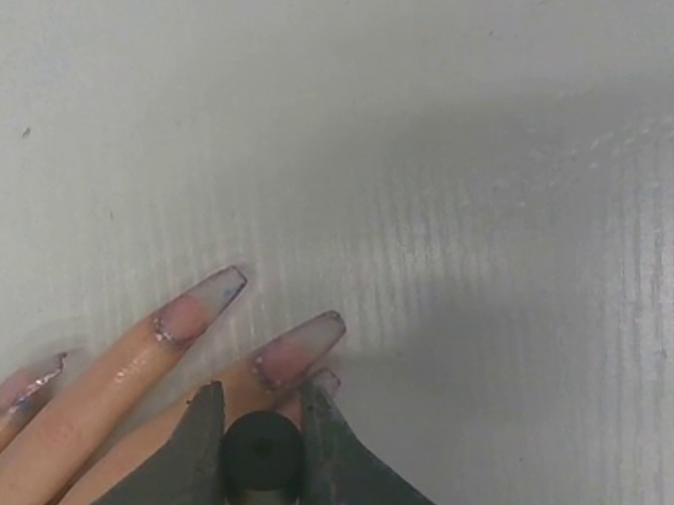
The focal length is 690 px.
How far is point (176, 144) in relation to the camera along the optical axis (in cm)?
17.5

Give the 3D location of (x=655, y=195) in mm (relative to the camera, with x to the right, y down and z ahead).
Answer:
(64, -11, 147)

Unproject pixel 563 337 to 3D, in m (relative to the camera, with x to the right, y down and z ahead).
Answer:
(0.048, 0.018, 0.150)

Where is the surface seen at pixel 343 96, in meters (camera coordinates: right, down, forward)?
(0.001, -0.035, 0.164)

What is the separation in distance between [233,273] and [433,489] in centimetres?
6.9

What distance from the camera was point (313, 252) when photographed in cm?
16.5

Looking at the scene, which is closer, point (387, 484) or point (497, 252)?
point (387, 484)

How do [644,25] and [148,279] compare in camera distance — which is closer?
[644,25]

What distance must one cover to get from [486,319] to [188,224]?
7.6 centimetres

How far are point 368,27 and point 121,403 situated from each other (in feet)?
0.340

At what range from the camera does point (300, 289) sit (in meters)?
0.166

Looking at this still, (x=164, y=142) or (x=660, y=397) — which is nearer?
(x=660, y=397)

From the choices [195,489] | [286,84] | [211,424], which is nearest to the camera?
[195,489]

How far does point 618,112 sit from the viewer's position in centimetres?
14.9

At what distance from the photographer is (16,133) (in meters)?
0.188

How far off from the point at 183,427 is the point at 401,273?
6.7cm

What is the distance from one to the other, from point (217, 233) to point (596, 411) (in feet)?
0.315

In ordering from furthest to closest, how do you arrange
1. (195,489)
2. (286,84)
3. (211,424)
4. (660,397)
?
(286,84) > (660,397) > (211,424) > (195,489)

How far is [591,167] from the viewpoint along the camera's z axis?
15.0cm

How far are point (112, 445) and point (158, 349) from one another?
0.097 ft

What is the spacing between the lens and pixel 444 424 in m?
0.156

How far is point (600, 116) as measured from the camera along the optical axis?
0.491ft

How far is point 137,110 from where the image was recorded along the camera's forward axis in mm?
178
